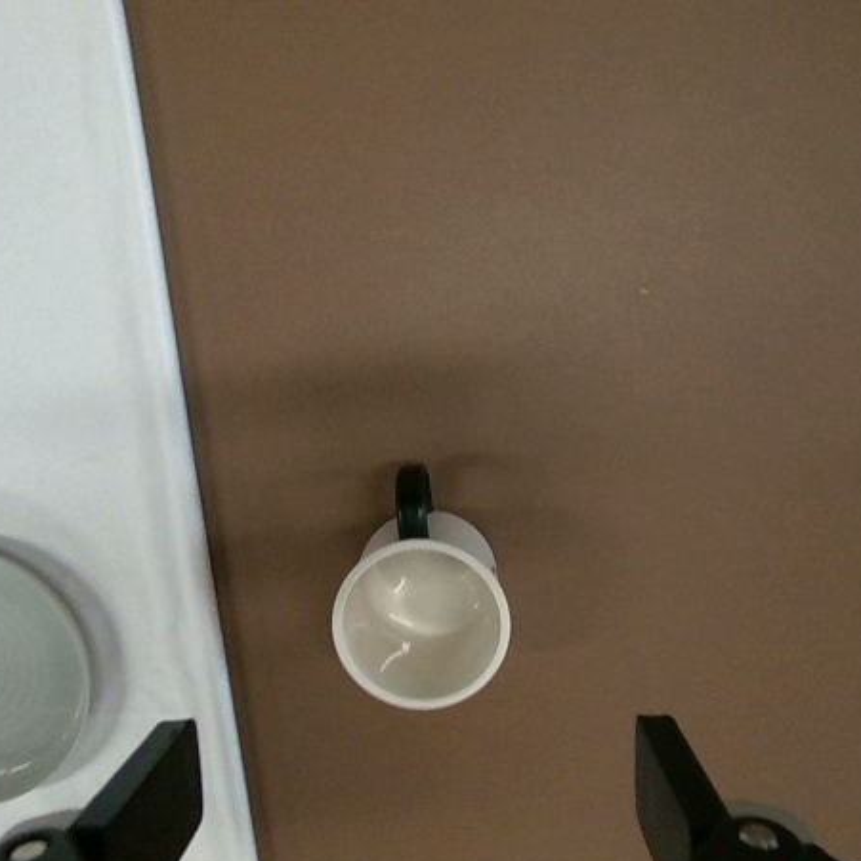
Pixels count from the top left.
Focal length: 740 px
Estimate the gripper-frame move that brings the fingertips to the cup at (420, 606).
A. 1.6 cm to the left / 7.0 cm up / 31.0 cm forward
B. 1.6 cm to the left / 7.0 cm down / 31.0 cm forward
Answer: B
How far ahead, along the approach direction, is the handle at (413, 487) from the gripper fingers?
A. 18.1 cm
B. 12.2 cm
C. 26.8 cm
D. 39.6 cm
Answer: C
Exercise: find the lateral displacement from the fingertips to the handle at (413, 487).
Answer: 1.8 cm to the left.
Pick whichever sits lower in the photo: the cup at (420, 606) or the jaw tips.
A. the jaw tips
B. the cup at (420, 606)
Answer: A
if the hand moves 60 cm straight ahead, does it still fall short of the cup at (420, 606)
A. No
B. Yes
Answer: A
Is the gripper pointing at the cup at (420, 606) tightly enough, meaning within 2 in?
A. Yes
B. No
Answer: B
